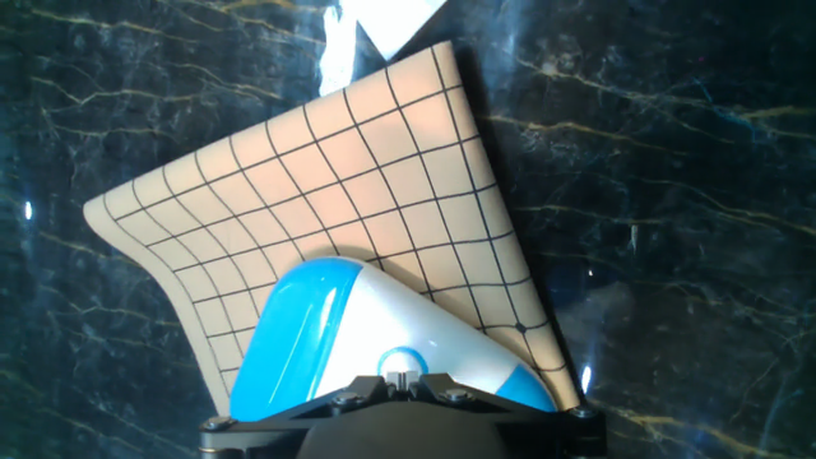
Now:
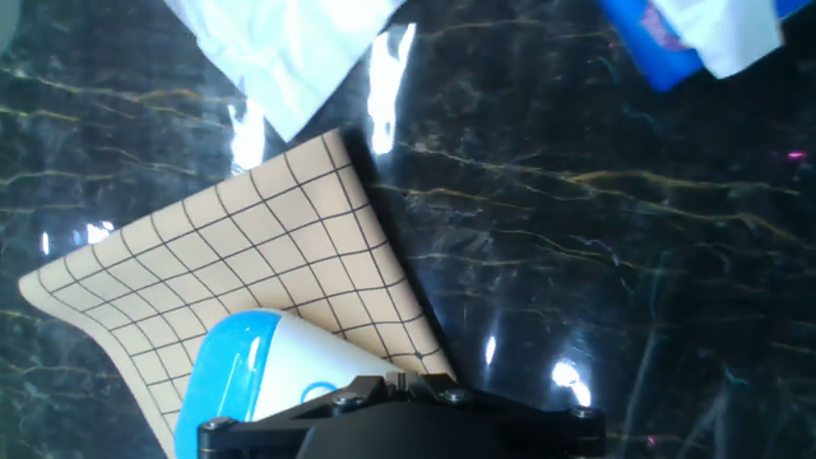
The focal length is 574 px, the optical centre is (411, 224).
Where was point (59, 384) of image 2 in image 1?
[117, 328]
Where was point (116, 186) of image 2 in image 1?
[195, 110]
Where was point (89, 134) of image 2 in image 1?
[171, 49]
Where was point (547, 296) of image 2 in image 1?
[694, 267]
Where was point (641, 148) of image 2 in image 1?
out of view
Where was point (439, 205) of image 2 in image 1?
[564, 145]
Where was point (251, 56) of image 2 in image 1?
out of view
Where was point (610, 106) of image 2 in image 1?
[809, 20]
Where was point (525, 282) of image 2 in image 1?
[667, 247]
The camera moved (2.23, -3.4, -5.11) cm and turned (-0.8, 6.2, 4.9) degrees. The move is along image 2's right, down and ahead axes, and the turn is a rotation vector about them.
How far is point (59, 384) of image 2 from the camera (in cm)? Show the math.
Match in image 1: (117, 328)
Lens distortion: small
With the camera's turn undone = (117, 328) rotated by (0.8, -6.2, -4.9) degrees = (45, 355)
Shift in y = 355 - 384 = -29 px
Pixels from centre = 355 - 224 = 131 px
Depth = (focal length * move down - pixels from centre * move ahead) / shift = (574 * (-3.4) - 131 * (-5.11)) / (-29) = (-1951.6 - (-669.41)) / (-29) = -1282.19 / (-29) = 44.2 cm
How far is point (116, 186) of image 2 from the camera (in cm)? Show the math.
Match in image 1: (195, 110)
Lens distortion: small
With the camera's turn undone = (195, 110) rotated by (0.8, -6.2, -4.9) degrees = (110, 118)
Shift in y = 118 - 186 = -68 px
Pixels from centre = 118 - 224 = -106 px
Depth = (focal length * move down - pixels from centre * move ahead) / shift = (574 * (-3.4) - (-106) * (-5.11)) / (-68) = (-1951.6 - 541.66) / (-68) = -2493.26 / (-68) = 36.7 cm
